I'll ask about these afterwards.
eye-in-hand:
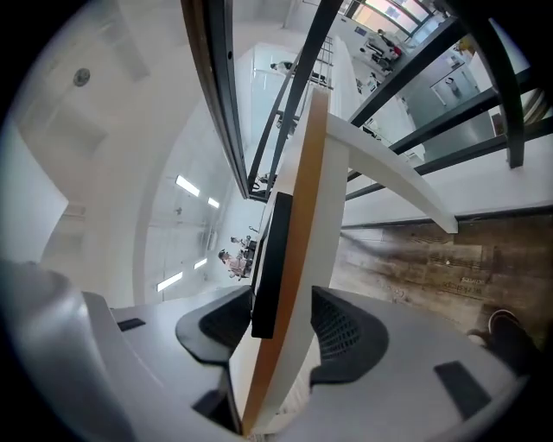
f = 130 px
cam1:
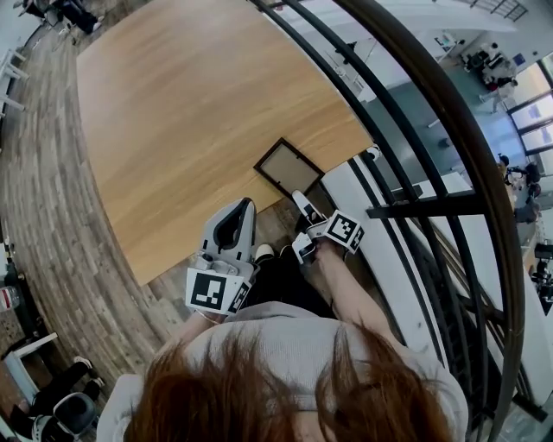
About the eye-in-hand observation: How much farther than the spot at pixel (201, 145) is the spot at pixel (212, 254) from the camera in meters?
2.11 m
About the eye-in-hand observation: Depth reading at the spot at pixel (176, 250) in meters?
3.80 m
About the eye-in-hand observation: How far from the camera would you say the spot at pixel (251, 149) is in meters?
6.67 m
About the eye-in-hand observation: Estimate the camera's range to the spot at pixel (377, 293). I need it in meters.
0.73 m
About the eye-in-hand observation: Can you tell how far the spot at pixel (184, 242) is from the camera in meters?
4.24 m
